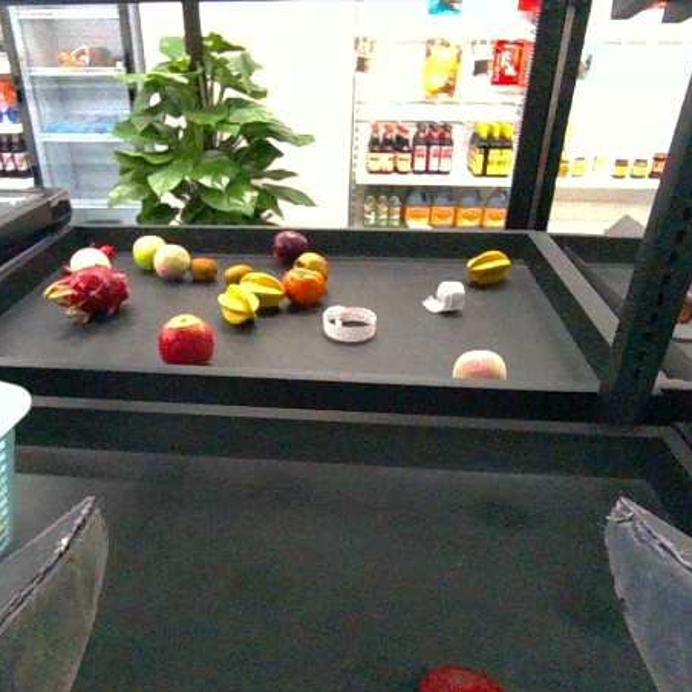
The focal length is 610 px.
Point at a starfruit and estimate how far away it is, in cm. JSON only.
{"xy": [486, 268], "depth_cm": 131.3}
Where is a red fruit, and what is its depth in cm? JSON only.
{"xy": [95, 290], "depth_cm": 115.7}
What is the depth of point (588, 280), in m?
1.299
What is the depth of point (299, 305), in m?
1.238
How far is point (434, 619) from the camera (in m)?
0.597
